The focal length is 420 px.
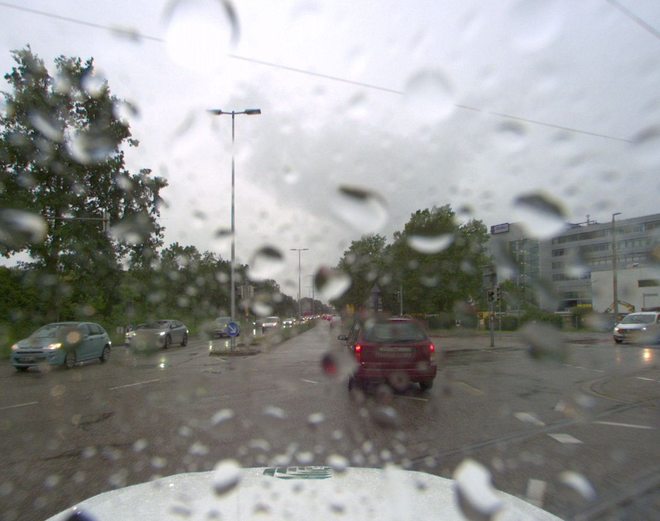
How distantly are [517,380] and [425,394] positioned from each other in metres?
3.15

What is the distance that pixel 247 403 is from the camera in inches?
645

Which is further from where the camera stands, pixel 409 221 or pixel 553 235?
pixel 409 221

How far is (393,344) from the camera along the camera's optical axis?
7352 mm

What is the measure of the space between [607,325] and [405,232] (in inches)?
1093

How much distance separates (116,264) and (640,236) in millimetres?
28360

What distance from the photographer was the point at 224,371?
16.7 m

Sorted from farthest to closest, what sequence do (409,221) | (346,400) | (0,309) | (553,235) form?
(409,221) → (0,309) → (553,235) → (346,400)

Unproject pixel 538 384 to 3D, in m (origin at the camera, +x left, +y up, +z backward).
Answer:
(-4.27, -2.57, -8.83)

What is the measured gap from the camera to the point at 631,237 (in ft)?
39.6

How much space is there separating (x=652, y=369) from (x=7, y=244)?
119 ft

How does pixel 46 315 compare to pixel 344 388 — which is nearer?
pixel 344 388

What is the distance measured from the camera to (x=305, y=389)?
804cm

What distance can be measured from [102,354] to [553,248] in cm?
1525

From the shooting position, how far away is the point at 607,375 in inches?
405

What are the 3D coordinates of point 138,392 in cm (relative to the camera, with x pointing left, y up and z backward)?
(392, -265, -786)

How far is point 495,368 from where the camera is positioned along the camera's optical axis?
11728 mm

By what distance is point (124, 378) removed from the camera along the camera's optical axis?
32.1 feet

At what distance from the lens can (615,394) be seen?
25.6ft

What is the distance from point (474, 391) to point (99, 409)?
6.80 meters

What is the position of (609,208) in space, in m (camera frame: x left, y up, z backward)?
(-7.48, 1.31, -12.30)

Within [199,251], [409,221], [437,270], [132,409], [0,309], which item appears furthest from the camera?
[199,251]
